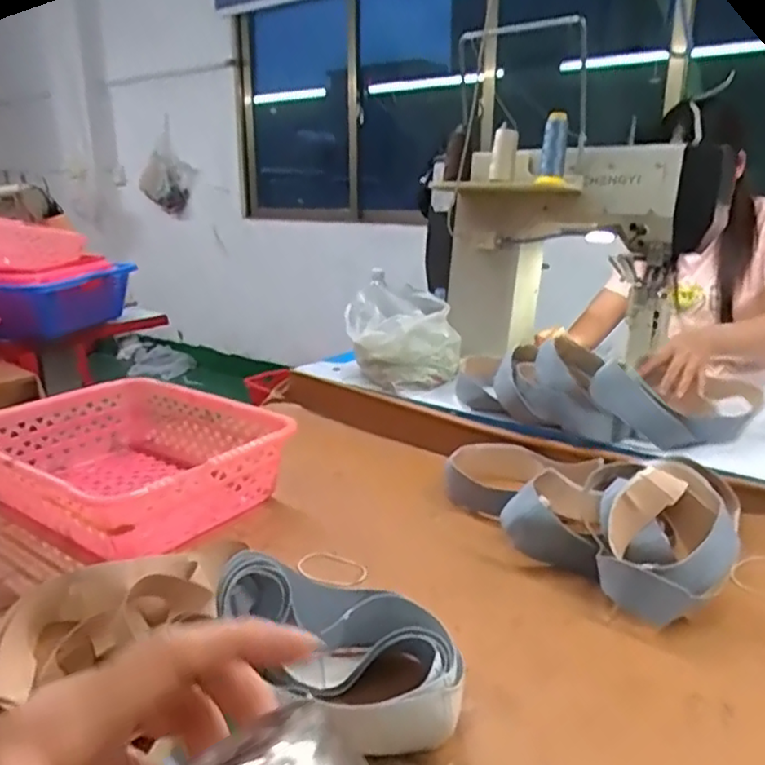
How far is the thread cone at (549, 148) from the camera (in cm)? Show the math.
Edges: (555, 110), (549, 184)
Real size ≈ 12.8 cm
Size in the image = √((555 - 549)² + (184 - 110)²) = 74 px
Focal length ≈ 650 px
Depth = focal length · real size / size in the image = 650 · 12.8 / 74 = 112.4 cm
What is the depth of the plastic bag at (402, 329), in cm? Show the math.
Edges: (383, 271), (383, 390)
Real size ≈ 23.6 cm
Size in the image = 390 - 271 = 119 px
Depth = focal length · real size / size in the image = 650 · 23.6 / 119 = 128.9 cm
